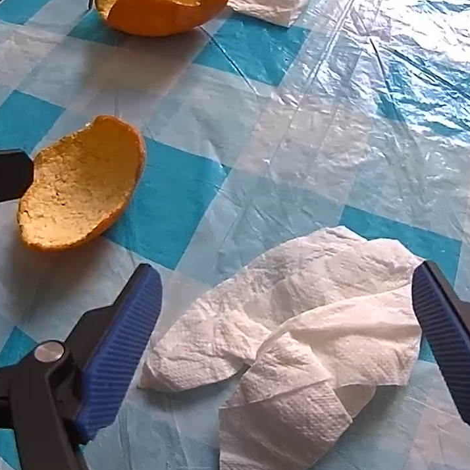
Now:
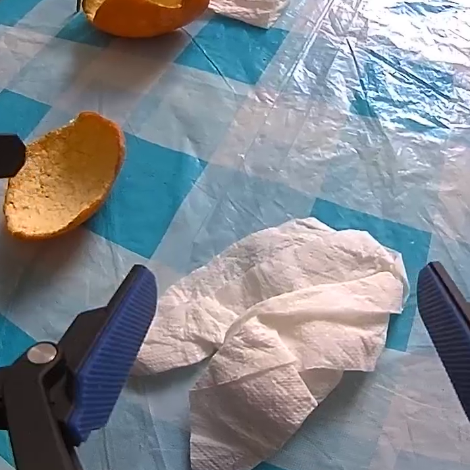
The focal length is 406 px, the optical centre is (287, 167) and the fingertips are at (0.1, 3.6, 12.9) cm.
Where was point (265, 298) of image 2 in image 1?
[297, 312]
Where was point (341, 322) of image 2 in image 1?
[374, 336]
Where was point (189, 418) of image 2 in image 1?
[218, 435]
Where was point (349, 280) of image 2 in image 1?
[381, 291]
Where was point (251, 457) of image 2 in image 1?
out of view
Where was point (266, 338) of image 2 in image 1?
[300, 354]
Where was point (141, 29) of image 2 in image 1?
[157, 28]
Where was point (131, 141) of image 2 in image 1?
[151, 145]
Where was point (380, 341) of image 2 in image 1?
[414, 354]
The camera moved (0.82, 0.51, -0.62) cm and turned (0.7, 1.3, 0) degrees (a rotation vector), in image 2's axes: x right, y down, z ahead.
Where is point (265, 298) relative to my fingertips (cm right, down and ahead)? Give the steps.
Same point in image 1: (297, 312)
Lens distortion: small
With the camera's turn undone = (297, 312) rotated by (-0.7, -1.3, 0) degrees = (288, 318)
Parallax in x = 288 - 265 = 23 px
Pixels from centre = 288 - 287 = 1 px
Depth = (focal length * move right - pixels from centre * move ahead) / parallax = (406 * 0.82 - 1 * (-0.62)) / 23 = (332.92 - (-0.62)) / 23 = 333.54 / 23 = 14.5 cm
Right of the camera ≈ -0.8 cm
Down from the camera ≈ 4.9 cm
From the fingertips = (right, down, depth) - fingertips = (-0.8, 4.9, 14.5) - (0.1, 3.6, 12.9) = (-0.9, 1.3, 1.6) cm
Between the fingers? maybe
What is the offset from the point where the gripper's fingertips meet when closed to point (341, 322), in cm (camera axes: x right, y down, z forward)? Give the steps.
Same point in image 1: (374, 336)
Lens distortion: too large to triangulate
Depth ≈ 13.3 cm
Right of the camera ≈ 1.9 cm
Down from the camera ≈ 5.4 cm
From the fingertips = (right, down, depth) - fingertips = (1.9, 5.4, 13.3) - (0.1, 3.6, 12.9) = (1.8, 1.8, 0.4) cm
Between the fingers? maybe
